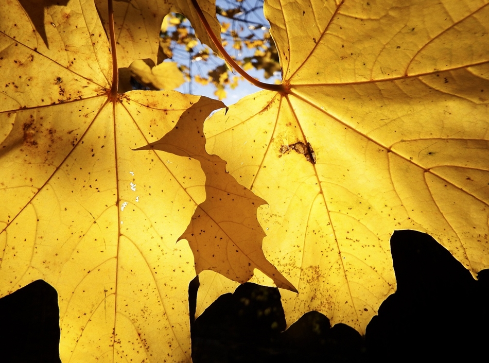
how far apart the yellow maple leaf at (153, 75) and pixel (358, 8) 0.180 meters
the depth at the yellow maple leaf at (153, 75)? 0.269 meters
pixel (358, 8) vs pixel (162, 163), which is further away pixel (162, 163)
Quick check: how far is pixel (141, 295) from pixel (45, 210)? 0.062 meters
